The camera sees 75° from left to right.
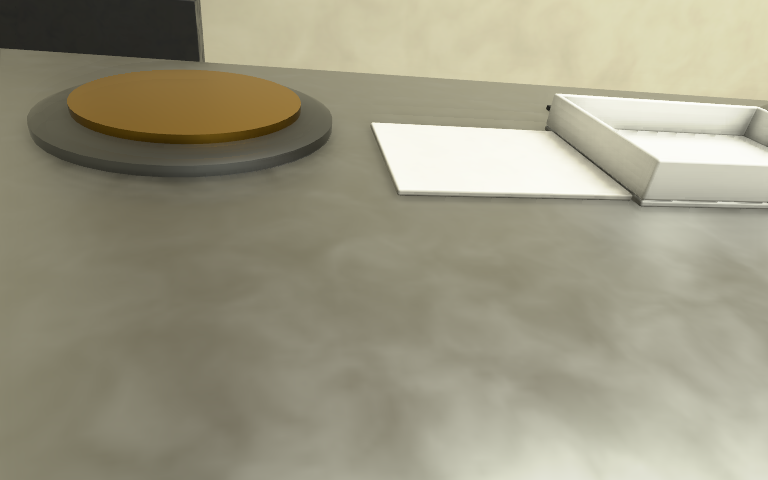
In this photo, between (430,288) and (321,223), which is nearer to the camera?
(430,288)

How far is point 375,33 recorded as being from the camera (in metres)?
3.46

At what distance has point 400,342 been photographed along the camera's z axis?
0.32m

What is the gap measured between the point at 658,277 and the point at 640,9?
4.03 m

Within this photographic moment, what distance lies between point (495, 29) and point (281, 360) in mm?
3740

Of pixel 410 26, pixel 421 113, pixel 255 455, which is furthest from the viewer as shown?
pixel 410 26

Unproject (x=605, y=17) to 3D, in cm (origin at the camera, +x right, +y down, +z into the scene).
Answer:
(161.5, -162.3, 365.5)

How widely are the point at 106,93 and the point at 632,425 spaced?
2.019 feet

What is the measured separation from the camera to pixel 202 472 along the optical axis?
0.23 metres

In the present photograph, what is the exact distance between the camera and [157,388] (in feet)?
0.87

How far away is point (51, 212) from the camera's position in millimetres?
404

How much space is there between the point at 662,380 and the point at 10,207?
0.50 meters

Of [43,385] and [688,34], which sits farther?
[688,34]

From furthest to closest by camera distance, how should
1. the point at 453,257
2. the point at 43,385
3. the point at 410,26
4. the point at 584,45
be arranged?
1. the point at 584,45
2. the point at 410,26
3. the point at 453,257
4. the point at 43,385

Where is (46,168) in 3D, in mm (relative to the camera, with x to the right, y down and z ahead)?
(-315, -67, 467)

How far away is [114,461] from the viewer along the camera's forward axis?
0.23 m

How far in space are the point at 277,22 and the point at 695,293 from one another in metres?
3.42

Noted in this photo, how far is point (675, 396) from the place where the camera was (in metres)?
0.30

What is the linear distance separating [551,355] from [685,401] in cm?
7.9

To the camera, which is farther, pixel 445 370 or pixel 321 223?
pixel 321 223

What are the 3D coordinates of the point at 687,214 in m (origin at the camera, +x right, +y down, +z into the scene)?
(0.320, -0.027, 0.529)

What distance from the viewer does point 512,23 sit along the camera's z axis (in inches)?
140.65

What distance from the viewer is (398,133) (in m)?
0.63
